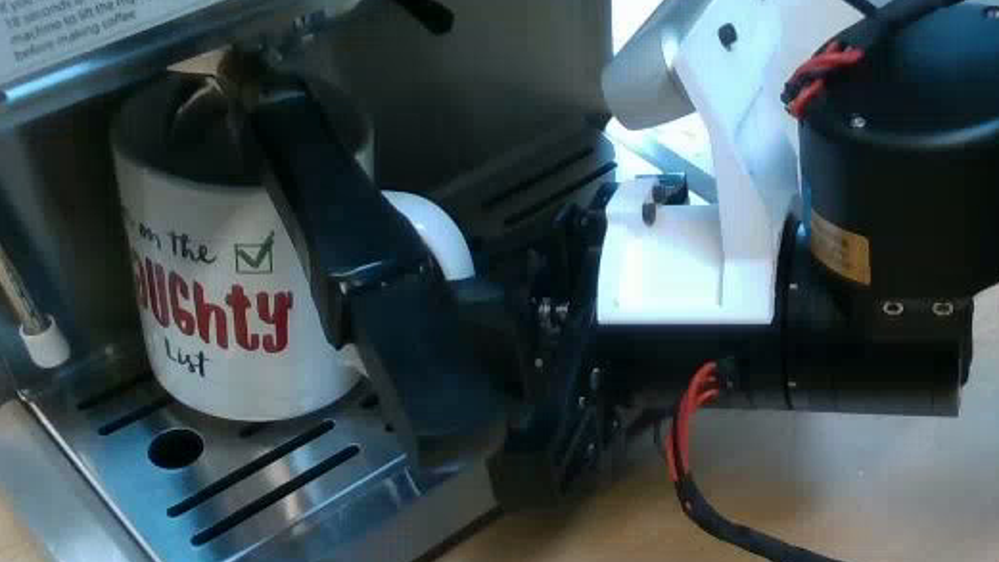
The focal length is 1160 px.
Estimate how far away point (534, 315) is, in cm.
33.9
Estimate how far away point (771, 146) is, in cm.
31.9
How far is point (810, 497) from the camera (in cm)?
47.3
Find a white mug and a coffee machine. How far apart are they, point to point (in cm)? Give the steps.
White mug: pixel (238, 348), depth ≈ 37.0 cm
Coffee machine: pixel (255, 553), depth ≈ 37.9 cm
Difference in the image plane ≈ 6.6 cm
Depth difference = 37.9 - 37.0 = 0.9 cm
Straight-line distance = √(difference in the image plane² + depth difference²) = √(6.6² + 0.9²) = 6.7 cm
